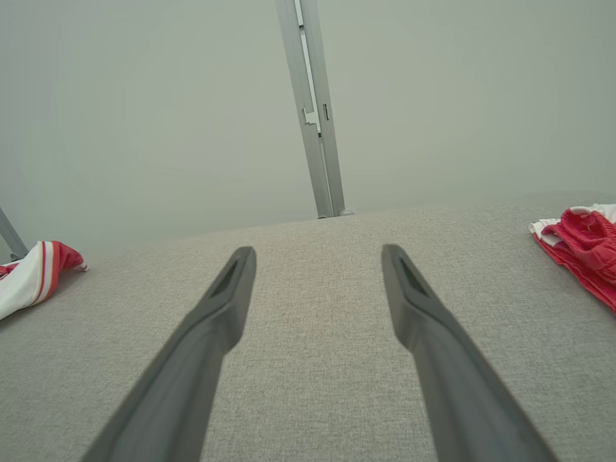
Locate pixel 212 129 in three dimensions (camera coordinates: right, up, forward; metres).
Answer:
(-0.210, 0.222, 0.689)

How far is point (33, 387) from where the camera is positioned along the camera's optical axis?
0.899 feet

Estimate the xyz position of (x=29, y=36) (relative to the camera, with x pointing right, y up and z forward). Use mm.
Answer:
(-597, 419, 640)

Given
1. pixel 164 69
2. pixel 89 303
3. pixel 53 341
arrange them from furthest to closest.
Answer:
pixel 164 69, pixel 89 303, pixel 53 341

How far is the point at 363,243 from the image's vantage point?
1.258 feet

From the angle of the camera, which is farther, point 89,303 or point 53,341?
point 89,303

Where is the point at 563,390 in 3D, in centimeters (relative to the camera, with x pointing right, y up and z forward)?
(16.5, -10.3, 19.8)

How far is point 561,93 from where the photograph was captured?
0.572 meters

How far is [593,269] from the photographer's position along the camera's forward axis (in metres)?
0.256

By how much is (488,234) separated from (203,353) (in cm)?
37.0

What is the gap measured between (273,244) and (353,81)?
39.3 centimetres

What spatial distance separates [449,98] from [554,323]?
497 mm

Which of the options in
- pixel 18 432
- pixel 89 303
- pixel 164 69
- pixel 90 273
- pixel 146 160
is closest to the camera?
pixel 18 432

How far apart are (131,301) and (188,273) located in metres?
0.069

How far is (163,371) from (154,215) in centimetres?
81.5

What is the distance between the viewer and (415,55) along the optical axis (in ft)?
1.922

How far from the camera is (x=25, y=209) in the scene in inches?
32.80

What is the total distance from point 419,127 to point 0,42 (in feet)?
3.036

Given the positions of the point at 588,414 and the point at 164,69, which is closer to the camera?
the point at 588,414

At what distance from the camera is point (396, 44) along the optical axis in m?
0.584

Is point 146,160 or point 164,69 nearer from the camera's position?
point 164,69

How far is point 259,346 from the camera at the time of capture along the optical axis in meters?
0.269

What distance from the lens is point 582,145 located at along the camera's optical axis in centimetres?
60.1
